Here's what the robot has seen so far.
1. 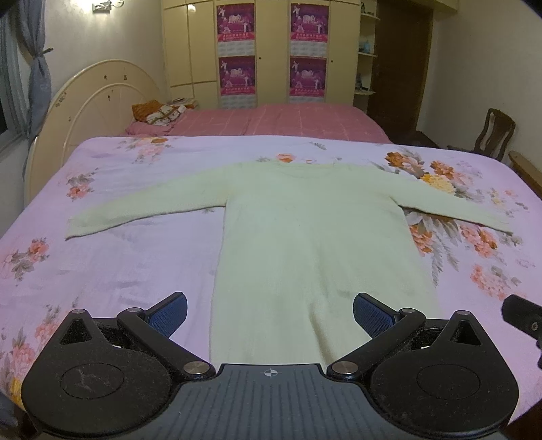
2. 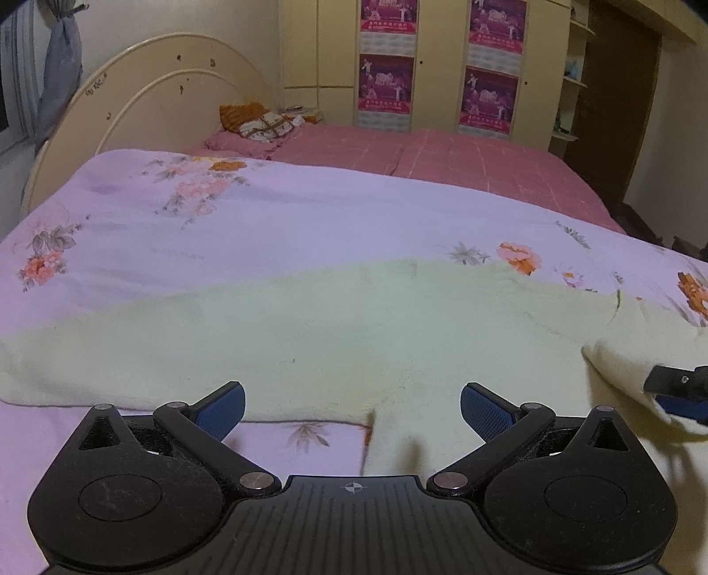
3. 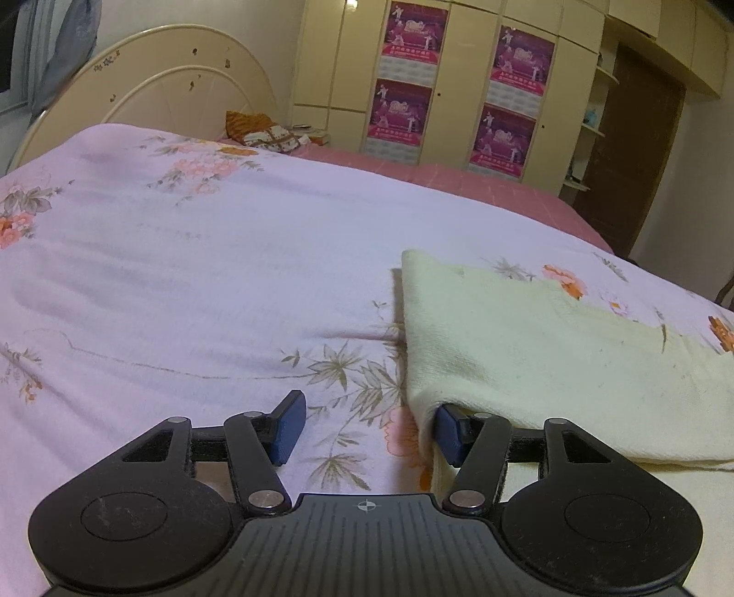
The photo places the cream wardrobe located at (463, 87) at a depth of 187.9 cm.
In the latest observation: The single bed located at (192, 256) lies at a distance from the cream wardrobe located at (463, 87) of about 237.5 cm.
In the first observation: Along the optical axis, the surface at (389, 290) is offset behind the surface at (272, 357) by 7.2 cm.
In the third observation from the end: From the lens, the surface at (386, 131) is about 304.0 cm away.
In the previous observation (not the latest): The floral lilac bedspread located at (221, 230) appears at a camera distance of 34.6 cm.
